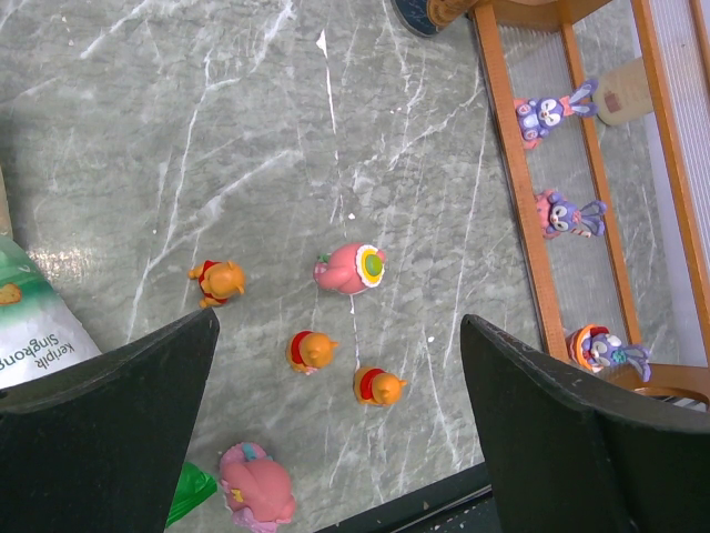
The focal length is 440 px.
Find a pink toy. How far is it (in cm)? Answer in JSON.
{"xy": [255, 483], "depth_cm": 27.2}
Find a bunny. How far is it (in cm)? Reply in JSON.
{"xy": [540, 116], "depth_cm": 49.1}
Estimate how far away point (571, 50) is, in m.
0.579
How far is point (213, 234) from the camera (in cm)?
32.6
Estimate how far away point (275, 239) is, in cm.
35.1
